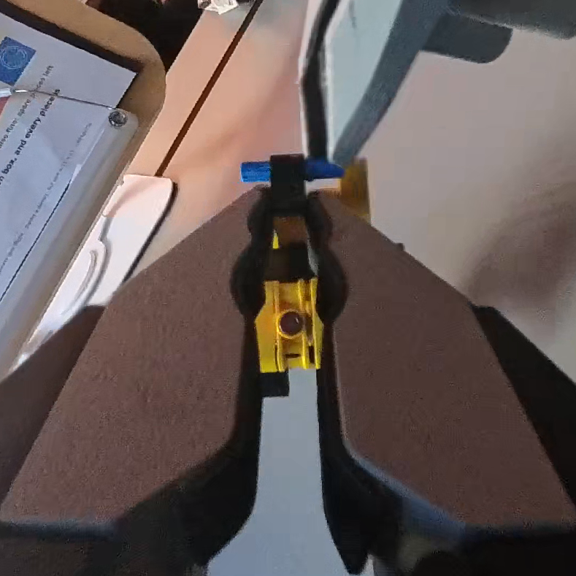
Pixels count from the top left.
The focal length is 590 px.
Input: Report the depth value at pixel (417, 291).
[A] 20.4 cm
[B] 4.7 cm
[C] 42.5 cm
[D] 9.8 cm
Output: [D] 9.8 cm
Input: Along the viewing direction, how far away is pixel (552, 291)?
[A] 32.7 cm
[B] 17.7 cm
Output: [B] 17.7 cm
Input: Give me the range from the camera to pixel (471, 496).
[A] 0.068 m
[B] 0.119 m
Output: [A] 0.068 m
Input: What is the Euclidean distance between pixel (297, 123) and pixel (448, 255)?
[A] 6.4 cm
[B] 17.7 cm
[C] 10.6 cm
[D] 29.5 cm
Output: [B] 17.7 cm
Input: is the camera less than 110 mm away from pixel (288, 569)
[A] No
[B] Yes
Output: [A] No
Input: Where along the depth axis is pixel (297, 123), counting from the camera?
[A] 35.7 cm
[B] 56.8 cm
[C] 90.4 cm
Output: [A] 35.7 cm
